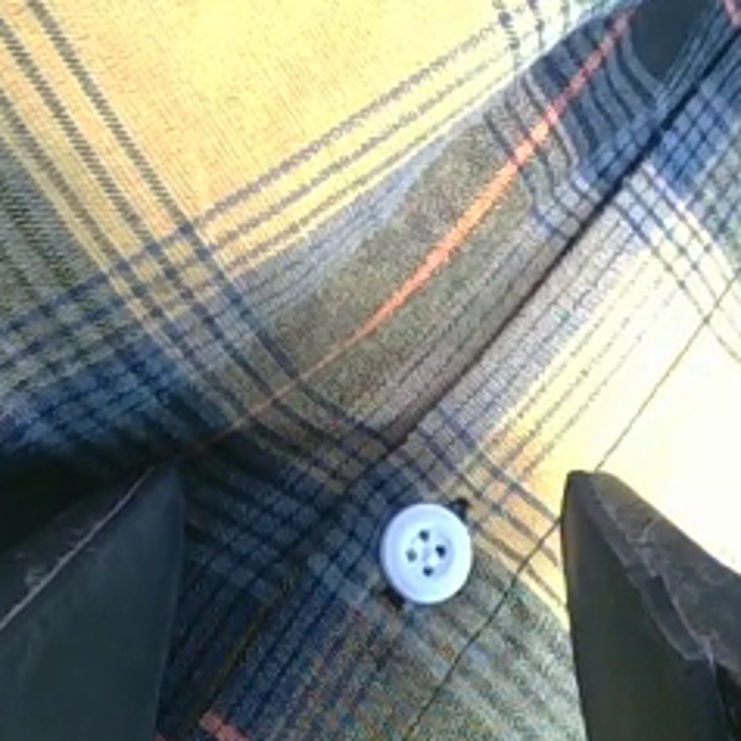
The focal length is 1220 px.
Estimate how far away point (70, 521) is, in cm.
12.3
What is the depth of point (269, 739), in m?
0.16
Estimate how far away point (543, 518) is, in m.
0.18
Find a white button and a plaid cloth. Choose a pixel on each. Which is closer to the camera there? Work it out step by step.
White button: at (428, 546), depth ≈ 16.9 cm
Plaid cloth: at (20, 48), depth ≈ 11.6 cm
Comparison: 11.6 < 16.9
Answer: plaid cloth
